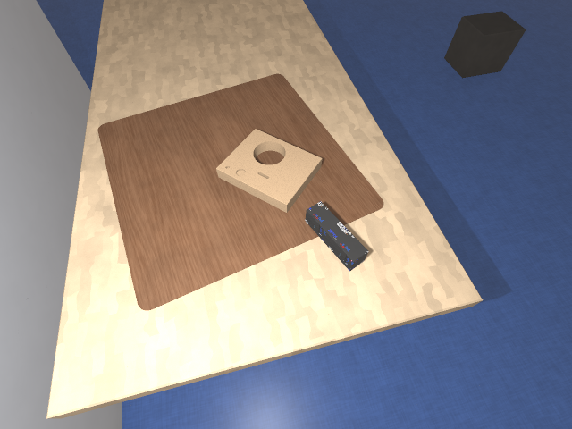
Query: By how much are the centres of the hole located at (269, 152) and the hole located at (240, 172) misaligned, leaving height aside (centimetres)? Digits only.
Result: 6.1
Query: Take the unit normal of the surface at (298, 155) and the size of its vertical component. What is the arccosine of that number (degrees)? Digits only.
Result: 0
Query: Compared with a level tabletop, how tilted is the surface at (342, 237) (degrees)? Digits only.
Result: 0
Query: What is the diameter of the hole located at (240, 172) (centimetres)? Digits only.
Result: 1.6
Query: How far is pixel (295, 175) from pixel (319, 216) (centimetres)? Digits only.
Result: 9.0
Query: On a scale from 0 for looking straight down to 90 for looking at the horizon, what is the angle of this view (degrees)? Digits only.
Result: 33
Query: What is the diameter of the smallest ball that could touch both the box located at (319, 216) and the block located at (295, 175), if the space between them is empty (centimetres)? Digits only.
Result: 3.1
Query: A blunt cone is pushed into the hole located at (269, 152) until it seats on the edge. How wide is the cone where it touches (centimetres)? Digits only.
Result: 5.4
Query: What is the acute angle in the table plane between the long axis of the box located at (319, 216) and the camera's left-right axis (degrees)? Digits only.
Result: 54
